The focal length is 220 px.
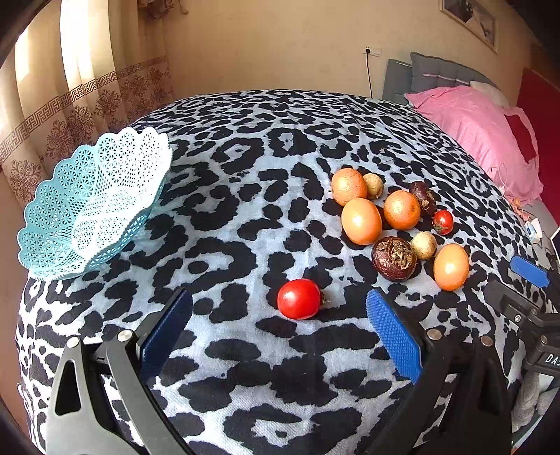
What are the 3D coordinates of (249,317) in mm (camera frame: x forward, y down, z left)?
(141, 61, 20)

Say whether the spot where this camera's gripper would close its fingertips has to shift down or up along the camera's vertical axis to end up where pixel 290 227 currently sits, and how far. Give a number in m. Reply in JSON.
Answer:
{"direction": "up", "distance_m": 0.037}

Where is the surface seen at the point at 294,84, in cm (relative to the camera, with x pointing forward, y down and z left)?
(135.2, -108.6, -12.6)

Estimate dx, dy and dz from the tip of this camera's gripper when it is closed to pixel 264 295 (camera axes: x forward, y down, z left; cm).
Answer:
(2.3, 1.4, 1.0)

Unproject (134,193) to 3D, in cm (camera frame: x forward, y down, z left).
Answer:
(21.6, -4.4, 17.3)

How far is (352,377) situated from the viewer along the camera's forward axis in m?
0.110

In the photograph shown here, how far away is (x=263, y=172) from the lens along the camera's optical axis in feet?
0.792

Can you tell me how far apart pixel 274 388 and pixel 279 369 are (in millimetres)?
13

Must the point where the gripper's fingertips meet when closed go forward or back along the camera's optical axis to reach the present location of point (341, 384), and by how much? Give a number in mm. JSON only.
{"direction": "back", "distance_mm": 24}

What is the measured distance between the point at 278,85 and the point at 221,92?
43.1 centimetres

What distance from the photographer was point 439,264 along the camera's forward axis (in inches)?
5.80

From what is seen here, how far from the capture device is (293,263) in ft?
0.562

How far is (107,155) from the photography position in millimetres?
213

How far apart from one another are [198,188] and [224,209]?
47 millimetres

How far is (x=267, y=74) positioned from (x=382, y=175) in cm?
149.9

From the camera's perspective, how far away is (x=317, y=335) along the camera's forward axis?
0.132m

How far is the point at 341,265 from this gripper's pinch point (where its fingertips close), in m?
0.065

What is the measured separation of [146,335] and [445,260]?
0.689 ft

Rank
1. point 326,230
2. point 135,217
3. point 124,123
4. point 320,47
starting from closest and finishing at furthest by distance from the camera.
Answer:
point 135,217, point 326,230, point 124,123, point 320,47

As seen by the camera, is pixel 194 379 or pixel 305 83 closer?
pixel 194 379

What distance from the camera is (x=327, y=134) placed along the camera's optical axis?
300 mm

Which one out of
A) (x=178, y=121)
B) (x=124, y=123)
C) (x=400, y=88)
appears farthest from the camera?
(x=400, y=88)

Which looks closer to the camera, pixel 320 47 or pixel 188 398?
pixel 188 398

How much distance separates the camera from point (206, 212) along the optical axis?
0.202 meters

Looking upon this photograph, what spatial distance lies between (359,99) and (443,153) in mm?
255

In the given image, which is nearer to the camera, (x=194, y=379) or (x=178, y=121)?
(x=194, y=379)

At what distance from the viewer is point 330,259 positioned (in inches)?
6.80
